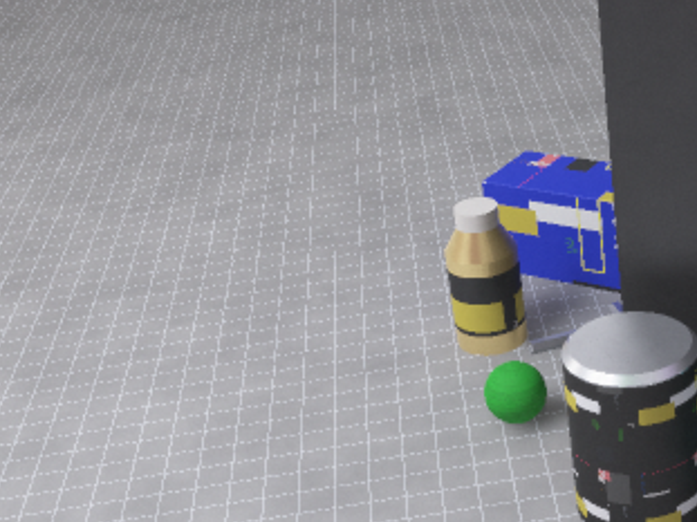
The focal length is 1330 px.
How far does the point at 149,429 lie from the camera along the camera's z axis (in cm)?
91.4

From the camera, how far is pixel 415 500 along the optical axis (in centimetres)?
78.9

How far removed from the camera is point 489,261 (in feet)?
2.928

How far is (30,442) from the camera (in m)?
0.925
